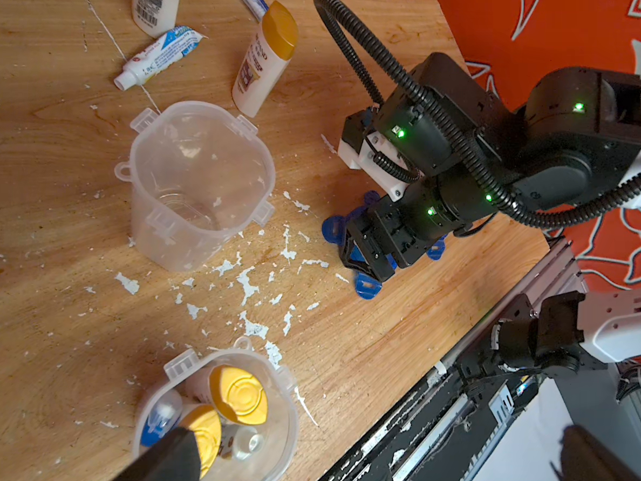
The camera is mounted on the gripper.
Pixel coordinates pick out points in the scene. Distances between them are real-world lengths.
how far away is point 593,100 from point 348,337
30.4 cm
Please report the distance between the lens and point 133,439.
30.3 cm
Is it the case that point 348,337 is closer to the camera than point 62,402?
no
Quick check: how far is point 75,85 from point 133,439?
27.9 cm
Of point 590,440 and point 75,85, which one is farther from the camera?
point 75,85
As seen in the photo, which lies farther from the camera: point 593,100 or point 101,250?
point 101,250
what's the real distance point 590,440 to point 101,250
34.7 cm
